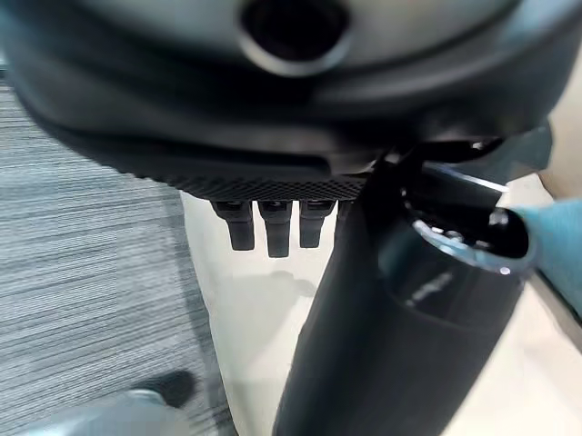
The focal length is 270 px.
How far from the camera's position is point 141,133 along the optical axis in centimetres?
5.6

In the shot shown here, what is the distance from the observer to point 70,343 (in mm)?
525

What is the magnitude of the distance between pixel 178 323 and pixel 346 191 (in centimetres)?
61.7

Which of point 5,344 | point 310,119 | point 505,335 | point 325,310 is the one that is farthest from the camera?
point 5,344

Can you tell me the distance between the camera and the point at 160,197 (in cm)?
65.4

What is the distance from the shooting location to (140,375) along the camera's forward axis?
54.4 cm

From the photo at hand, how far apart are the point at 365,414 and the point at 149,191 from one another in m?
0.704

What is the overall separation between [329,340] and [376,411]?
0.021m

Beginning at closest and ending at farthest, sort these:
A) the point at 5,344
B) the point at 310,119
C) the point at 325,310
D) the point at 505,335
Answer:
the point at 310,119 < the point at 325,310 < the point at 505,335 < the point at 5,344

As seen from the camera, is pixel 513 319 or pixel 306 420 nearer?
pixel 306 420

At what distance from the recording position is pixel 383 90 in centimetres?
4.8

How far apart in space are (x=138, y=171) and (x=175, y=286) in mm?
612

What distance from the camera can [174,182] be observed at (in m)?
0.075

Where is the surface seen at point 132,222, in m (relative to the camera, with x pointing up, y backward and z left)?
(0.015, -0.620, 0.385)

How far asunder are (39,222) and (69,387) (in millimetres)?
333

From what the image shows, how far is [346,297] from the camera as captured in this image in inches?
2.77

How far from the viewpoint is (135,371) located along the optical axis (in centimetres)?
54.3

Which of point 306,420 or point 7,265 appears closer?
point 306,420

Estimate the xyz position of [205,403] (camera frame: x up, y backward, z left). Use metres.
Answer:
(-0.359, -0.565, 0.202)

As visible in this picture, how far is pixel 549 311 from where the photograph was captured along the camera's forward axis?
0.321 metres

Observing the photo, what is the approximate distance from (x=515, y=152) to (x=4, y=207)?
32.33 inches

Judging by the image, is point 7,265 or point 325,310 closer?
point 325,310

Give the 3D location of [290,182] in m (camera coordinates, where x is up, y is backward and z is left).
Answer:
(0.013, -0.075, 0.004)
